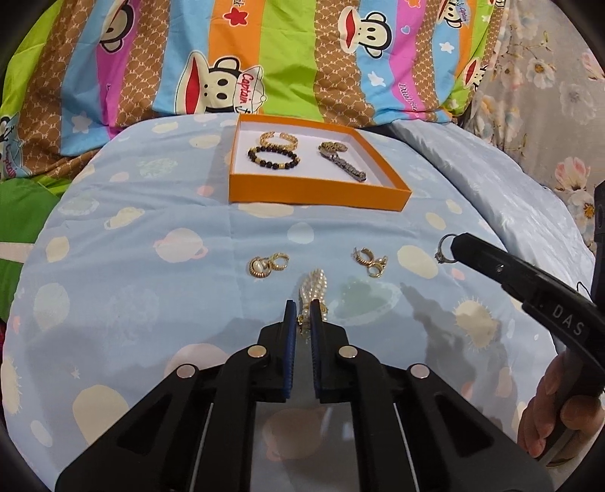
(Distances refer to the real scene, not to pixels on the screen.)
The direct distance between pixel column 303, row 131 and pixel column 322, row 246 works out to 10 inches.
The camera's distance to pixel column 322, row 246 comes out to 8 inches.
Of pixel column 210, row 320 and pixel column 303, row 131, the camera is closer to pixel column 210, row 320.
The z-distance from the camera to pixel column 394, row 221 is 10 inches.
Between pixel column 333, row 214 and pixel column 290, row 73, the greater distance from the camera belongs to pixel column 290, row 73.
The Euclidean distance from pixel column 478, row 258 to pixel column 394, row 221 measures 6 inches.
